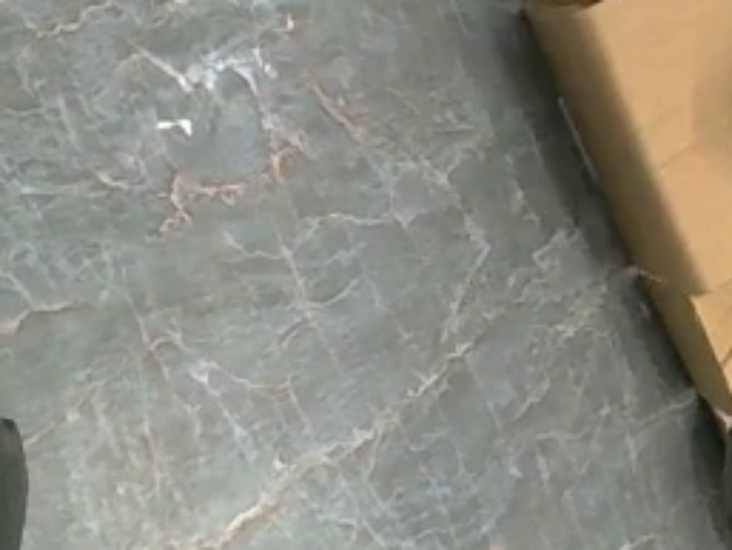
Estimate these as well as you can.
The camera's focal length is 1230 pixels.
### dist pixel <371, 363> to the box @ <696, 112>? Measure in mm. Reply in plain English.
The direct distance between pixel <371, 363> and the box @ <696, 112> works out to 118 millimeters.

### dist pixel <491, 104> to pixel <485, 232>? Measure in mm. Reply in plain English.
The direct distance between pixel <491, 104> and pixel <485, 232> works out to 40 millimeters.

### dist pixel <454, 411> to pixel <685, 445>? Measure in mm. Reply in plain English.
The direct distance between pixel <454, 411> and pixel <685, 445> works out to 119 millimeters.

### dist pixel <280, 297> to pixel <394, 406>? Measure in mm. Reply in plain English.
The direct distance between pixel <280, 297> and pixel <394, 406> works out to 43 millimeters.

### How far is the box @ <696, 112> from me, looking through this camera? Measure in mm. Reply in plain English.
The box @ <696, 112> lies at roughly 336 millimeters from the camera.

